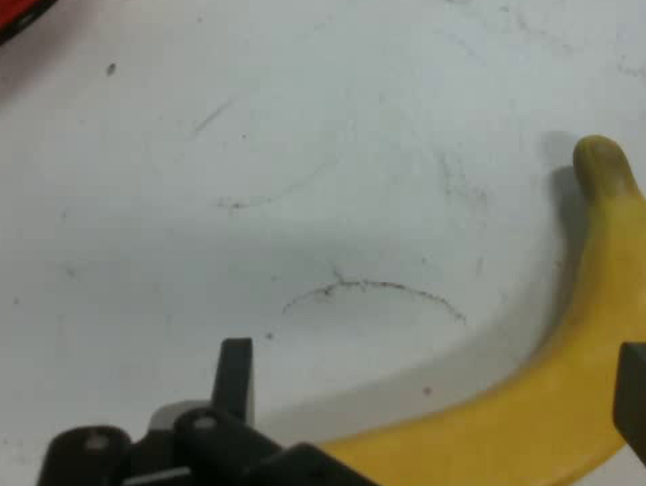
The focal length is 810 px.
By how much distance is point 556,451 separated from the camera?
0.855 ft

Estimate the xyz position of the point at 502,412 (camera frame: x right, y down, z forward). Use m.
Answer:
(0.057, 0.054, 0.266)

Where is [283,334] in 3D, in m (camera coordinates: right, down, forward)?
(-0.014, 0.034, 0.302)

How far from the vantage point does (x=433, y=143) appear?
1.053ft

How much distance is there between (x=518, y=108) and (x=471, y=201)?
0.043m

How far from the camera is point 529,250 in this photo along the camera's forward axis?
1.032 ft

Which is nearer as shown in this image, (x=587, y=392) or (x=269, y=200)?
(x=587, y=392)

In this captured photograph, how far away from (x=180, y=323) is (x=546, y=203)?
0.483ft

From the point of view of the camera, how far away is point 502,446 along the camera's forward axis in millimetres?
260

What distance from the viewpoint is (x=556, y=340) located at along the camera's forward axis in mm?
286

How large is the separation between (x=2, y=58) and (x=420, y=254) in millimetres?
181

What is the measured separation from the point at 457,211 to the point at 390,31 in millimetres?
79

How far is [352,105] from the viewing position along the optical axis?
32.2cm

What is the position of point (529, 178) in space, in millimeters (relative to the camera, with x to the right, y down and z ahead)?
(80, -25, 320)

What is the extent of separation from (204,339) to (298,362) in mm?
36

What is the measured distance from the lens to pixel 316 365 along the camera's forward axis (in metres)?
0.301

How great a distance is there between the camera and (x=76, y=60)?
12.56 inches

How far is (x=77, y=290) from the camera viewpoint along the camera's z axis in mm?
301

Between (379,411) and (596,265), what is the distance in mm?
92

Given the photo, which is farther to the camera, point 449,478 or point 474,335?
point 474,335

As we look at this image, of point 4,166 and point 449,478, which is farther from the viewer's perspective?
point 4,166
